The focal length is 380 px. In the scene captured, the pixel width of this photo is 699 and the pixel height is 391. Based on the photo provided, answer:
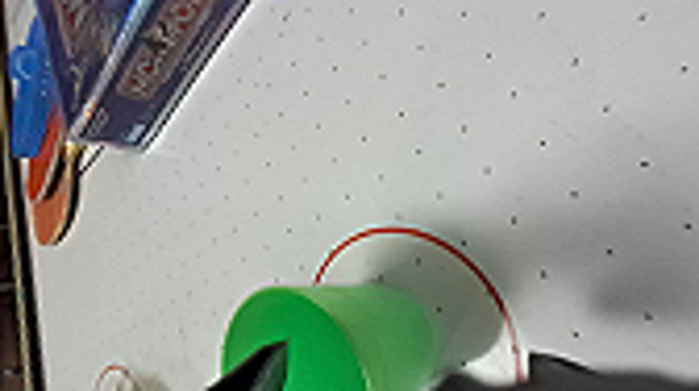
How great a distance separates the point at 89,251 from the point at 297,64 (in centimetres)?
36.3

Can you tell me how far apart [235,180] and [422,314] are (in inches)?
6.80

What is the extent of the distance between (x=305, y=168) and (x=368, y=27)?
0.09 metres

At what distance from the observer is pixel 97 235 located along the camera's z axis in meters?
0.43

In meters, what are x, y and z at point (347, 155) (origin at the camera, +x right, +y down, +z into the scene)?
(-0.001, -0.024, 0.226)

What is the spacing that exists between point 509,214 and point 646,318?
6.2cm

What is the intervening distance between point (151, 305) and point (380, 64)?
301 mm

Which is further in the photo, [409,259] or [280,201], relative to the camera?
[280,201]

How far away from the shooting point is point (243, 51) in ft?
0.95

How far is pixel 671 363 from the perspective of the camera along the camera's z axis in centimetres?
13.5

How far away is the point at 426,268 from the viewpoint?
193 millimetres

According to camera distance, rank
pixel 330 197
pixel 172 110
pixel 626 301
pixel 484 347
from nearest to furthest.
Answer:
pixel 626 301 → pixel 484 347 → pixel 330 197 → pixel 172 110

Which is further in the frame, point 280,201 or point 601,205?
point 280,201

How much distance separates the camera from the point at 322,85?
9.44 inches

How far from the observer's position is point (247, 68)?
284mm

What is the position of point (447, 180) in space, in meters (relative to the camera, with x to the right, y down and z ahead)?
(0.049, -0.007, 0.189)

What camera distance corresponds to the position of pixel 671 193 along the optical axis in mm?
137

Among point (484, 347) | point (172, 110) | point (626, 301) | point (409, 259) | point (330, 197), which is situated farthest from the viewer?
point (172, 110)

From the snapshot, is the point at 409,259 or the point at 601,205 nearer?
the point at 601,205

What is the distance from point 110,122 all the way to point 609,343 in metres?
0.37

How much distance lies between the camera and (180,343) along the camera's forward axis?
1.051ft

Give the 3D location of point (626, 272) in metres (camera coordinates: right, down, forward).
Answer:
(0.107, 0.030, 0.144)

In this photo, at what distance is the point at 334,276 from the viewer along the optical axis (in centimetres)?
22.7
